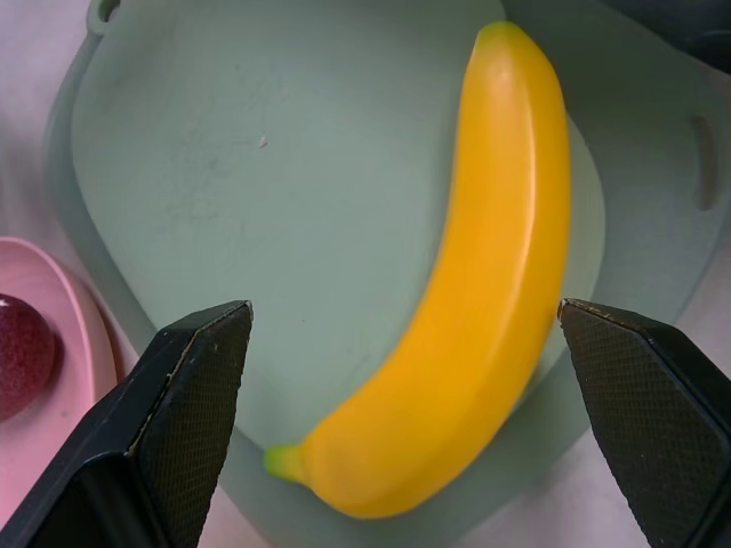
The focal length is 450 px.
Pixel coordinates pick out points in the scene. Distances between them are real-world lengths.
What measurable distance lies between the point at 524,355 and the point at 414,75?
0.106 meters

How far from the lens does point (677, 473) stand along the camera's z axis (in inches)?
2.54

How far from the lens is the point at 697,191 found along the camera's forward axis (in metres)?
0.119

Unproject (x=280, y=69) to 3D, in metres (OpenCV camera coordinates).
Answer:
(-0.036, -0.088, 0.189)

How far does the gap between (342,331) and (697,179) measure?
112 mm

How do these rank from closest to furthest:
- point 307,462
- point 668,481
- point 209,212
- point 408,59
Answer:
point 668,481
point 307,462
point 408,59
point 209,212

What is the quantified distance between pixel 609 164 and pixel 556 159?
1.07 inches

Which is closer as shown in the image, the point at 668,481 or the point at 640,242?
the point at 668,481

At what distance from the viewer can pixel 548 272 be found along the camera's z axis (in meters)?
0.109

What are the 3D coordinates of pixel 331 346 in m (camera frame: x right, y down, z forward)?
(-0.012, 0.024, 0.156)

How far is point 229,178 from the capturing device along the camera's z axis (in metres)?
0.191

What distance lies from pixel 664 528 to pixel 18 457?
0.270 meters

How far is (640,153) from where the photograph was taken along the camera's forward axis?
12.5 cm

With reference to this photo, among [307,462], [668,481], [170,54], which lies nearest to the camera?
[668,481]

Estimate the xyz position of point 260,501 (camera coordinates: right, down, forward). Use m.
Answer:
(-0.038, 0.081, 0.161)

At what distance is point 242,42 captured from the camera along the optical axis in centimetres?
20.2

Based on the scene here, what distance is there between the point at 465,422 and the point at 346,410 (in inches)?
1.39

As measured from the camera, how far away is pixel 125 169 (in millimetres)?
223

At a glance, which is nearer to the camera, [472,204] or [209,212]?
[472,204]

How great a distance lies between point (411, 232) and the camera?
14.9cm

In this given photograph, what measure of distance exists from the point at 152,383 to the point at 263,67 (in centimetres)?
16.8

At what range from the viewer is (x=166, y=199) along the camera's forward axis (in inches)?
8.12

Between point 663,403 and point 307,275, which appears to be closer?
point 663,403
